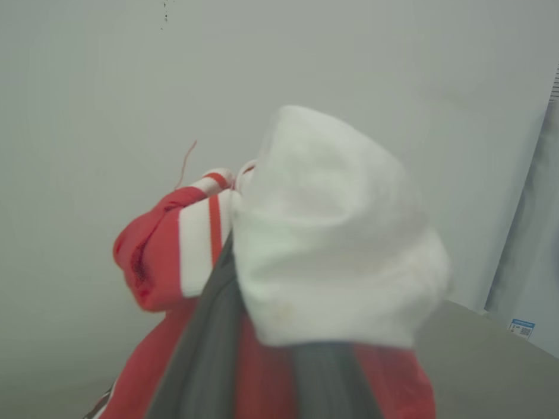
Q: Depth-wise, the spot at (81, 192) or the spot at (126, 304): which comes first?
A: the spot at (81, 192)
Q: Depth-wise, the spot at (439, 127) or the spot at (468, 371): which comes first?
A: the spot at (468, 371)
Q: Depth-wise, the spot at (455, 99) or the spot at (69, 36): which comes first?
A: the spot at (69, 36)
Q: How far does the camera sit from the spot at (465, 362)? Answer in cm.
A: about 46 centimeters
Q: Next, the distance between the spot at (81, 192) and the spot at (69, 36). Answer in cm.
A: about 23 centimeters
